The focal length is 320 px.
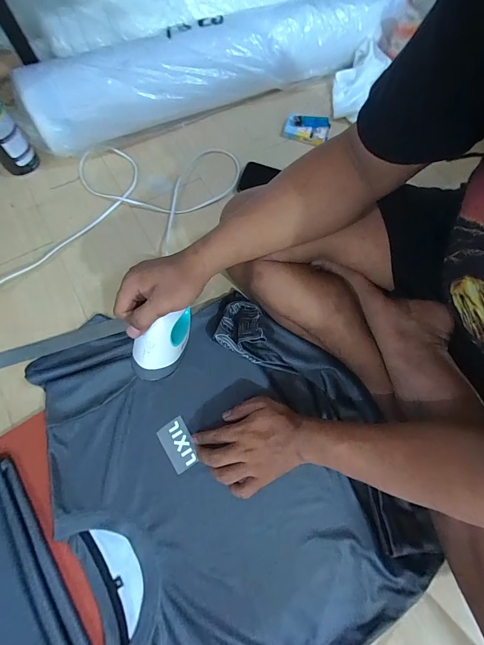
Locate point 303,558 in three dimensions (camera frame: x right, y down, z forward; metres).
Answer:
(0.081, 0.300, 0.452)

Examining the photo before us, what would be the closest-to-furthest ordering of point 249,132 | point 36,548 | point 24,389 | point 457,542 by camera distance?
1. point 457,542
2. point 36,548
3. point 24,389
4. point 249,132

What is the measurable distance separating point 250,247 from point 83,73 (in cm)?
47.0

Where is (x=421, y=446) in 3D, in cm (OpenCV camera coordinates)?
(18.6, 12.4, 34.6)

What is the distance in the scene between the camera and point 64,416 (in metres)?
0.48

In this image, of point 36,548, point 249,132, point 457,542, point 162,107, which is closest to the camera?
point 457,542

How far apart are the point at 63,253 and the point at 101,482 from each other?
36.9cm

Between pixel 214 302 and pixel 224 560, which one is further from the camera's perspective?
pixel 214 302

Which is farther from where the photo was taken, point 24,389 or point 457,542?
point 24,389

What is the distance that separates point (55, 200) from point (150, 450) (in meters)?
0.49

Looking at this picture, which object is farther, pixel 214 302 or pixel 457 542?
pixel 214 302

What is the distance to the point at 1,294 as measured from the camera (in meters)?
0.54

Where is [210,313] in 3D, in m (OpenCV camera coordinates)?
(-0.053, -0.022, 0.534)

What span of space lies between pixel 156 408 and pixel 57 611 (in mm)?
250

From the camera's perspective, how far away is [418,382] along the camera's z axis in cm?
42.0

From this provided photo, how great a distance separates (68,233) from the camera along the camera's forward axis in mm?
588

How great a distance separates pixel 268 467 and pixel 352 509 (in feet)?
0.46

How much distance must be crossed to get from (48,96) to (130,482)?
0.63 m

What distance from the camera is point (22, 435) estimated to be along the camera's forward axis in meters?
0.48

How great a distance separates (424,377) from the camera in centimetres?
42.0

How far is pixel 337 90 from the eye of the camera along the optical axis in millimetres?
698

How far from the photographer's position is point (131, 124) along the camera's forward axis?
0.59 meters

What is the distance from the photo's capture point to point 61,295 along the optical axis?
532 mm
